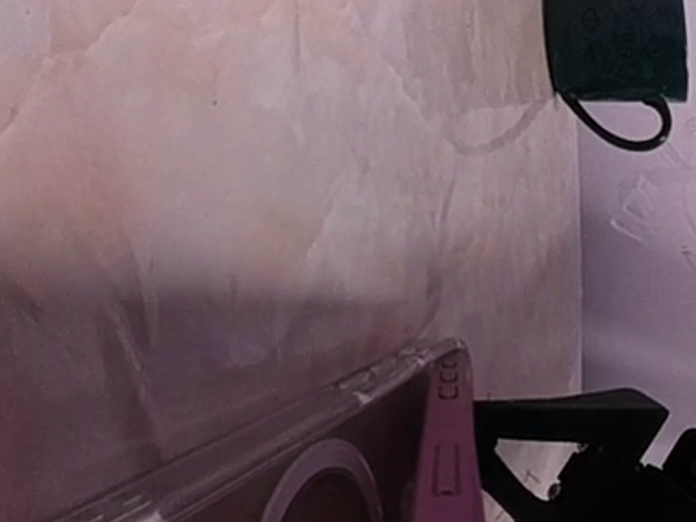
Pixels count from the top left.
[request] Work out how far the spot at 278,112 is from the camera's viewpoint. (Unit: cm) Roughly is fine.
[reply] 11 cm.
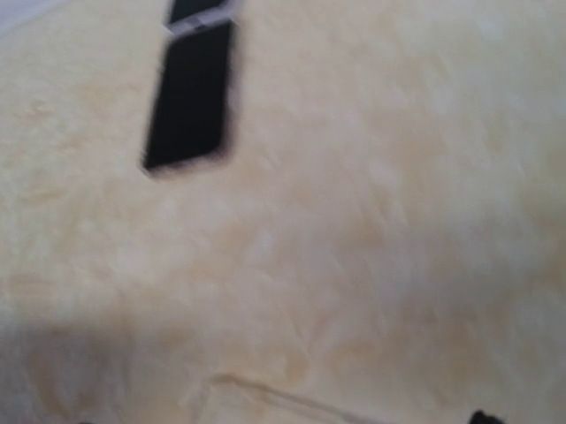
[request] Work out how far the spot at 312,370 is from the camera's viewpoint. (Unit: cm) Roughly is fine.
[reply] 23 cm.
